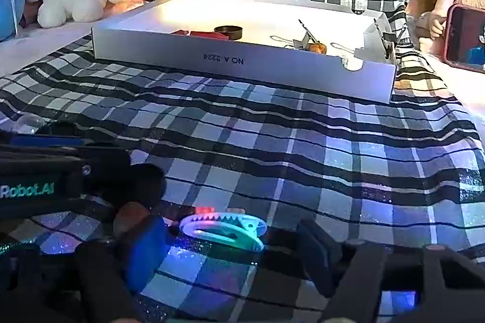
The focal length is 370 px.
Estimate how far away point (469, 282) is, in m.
0.066
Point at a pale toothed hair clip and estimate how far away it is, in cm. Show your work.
Pixel: (223, 230)
Endpoints: (183, 219), (262, 235)
Size in the image = sqrt((262 - 183)^2 + (235 - 219)^2) = 81 px
Real size: about 3.8 cm
Depth = focal length * real size / size in the image = 370 * 3.8 / 81 = 17.4 cm
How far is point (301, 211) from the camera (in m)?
0.185
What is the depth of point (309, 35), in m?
0.385
